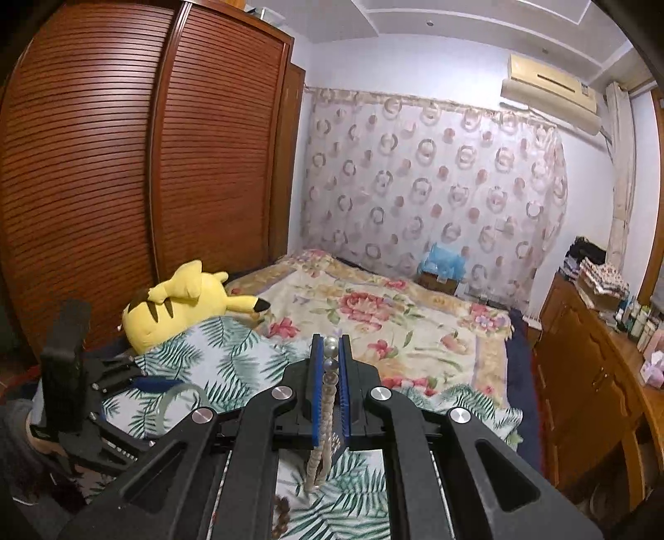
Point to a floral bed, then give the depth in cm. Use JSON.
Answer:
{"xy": [374, 316], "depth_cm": 115.5}

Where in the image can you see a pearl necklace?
(331,353)

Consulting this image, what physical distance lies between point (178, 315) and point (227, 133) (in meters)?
0.83

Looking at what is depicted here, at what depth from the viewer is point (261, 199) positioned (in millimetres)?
1349

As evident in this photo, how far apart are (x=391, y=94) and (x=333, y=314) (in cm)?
184.2

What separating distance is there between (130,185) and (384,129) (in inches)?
73.24

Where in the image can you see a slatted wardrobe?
[104, 166]

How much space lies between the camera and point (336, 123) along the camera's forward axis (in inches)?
77.58

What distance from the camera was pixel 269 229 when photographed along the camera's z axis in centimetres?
149.1

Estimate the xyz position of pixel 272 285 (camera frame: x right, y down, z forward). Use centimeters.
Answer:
(-28.1, 2.5, 121.2)

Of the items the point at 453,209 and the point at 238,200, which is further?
the point at 453,209

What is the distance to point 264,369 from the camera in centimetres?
43.5

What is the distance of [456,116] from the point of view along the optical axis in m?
1.51

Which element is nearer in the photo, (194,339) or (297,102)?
(194,339)

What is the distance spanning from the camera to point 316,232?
7.989 feet

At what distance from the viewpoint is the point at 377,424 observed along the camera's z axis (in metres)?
0.07

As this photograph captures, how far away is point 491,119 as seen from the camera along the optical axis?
137.5 centimetres

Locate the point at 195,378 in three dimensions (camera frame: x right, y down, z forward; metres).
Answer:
(-0.240, 0.174, 0.383)

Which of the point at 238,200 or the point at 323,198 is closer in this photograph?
the point at 238,200

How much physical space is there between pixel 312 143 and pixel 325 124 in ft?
0.72
